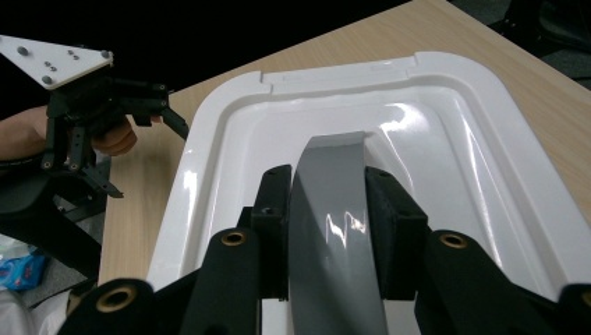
The estimated depth of pixel (194, 133) from the camera is 6.7 inches.
The depth of pixel (453, 130) is 6.3 inches.
The z-distance from the camera to pixel (332, 151) is 4.0 inches.
The depth at pixel (535, 50) is 52.6 inches.
Comparing pixel (62, 222) with pixel (399, 237), the nearer to the camera is pixel (399, 237).
